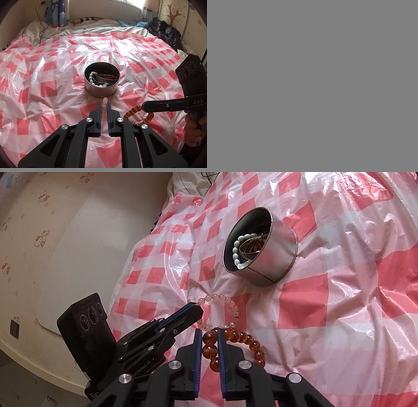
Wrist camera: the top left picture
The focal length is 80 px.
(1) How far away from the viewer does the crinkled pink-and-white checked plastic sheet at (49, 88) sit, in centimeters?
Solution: 19.8 centimeters.
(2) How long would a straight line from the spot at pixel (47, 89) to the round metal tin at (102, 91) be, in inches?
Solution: I get 6.4 inches.
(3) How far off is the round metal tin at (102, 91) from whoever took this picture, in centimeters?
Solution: Maybe 18.9 centimeters.
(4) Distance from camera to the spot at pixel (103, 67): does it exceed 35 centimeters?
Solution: No
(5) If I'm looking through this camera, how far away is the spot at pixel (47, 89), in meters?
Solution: Close to 0.194 meters.
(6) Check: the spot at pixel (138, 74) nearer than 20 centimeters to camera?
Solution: No
